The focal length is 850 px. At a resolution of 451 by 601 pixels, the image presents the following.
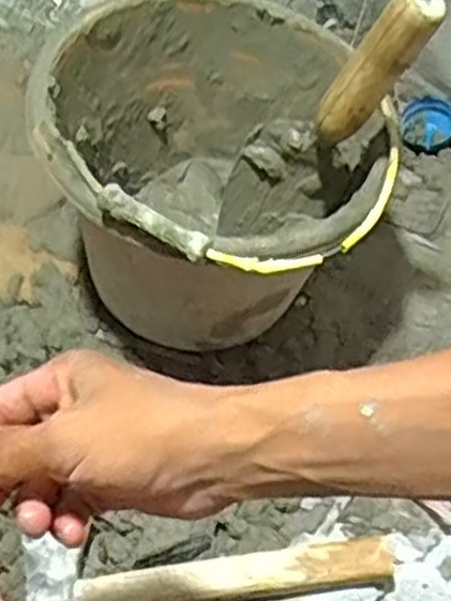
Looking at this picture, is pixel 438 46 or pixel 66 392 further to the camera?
pixel 438 46

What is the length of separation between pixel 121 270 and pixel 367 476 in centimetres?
35.6

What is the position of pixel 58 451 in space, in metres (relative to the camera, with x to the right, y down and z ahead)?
(-0.070, 0.063, 0.350)

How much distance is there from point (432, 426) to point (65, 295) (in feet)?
1.64

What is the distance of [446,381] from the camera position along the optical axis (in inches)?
13.62

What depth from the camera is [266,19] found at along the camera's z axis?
74.6cm

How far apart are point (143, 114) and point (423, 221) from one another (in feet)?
0.99

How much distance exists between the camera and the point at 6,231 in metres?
0.81

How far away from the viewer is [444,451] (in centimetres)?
34.3

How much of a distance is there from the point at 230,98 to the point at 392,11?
267 mm

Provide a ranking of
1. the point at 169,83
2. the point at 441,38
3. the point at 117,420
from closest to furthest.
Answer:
the point at 117,420 < the point at 169,83 < the point at 441,38

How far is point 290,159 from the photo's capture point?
0.70 meters

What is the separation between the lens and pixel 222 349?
767mm

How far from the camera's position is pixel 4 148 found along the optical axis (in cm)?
88.4

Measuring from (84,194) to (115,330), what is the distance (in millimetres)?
214

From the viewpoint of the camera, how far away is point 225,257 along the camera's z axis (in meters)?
0.55

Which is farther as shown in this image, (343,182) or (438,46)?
(438,46)

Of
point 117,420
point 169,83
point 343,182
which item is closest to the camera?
point 117,420

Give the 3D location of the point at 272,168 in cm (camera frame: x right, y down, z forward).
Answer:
(3.9, -10.8, 71.5)

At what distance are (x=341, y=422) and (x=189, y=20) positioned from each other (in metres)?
0.51

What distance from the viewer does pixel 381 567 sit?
60.1 cm

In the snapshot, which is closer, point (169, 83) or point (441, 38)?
point (169, 83)

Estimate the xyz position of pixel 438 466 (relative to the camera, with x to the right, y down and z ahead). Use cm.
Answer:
(8.8, 6.8, 34.8)
